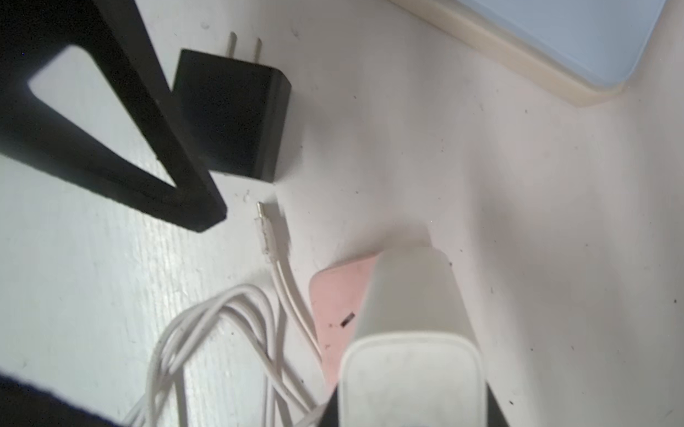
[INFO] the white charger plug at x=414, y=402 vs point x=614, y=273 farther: point x=614, y=273
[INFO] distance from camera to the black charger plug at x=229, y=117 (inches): 7.1
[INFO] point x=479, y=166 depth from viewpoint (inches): 7.7
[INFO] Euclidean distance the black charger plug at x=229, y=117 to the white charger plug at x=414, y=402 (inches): 5.9
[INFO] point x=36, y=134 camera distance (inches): 4.9
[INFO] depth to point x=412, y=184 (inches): 7.8
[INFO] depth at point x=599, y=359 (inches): 7.4
